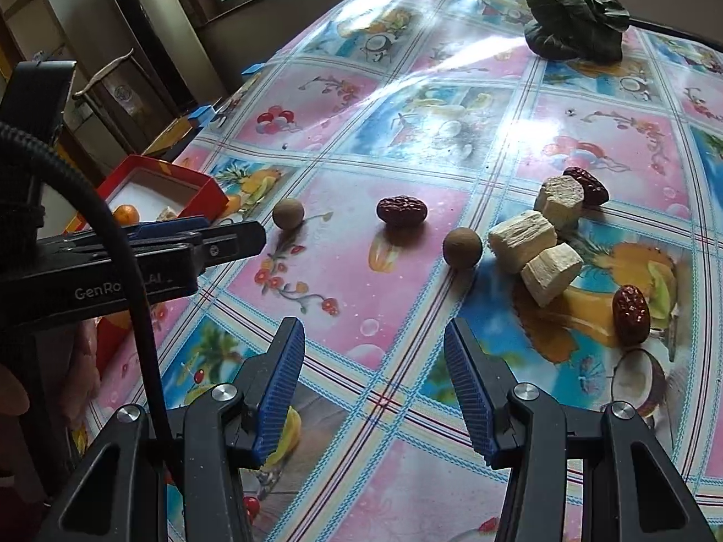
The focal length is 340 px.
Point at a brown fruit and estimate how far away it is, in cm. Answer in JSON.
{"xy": [463, 246], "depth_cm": 16.4}
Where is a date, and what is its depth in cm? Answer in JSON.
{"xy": [401, 212], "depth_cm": 19.6}
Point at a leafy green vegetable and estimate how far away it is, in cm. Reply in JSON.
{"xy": [574, 15], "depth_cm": 26.0}
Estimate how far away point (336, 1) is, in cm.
120.0
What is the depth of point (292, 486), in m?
0.125
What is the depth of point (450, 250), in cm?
16.9
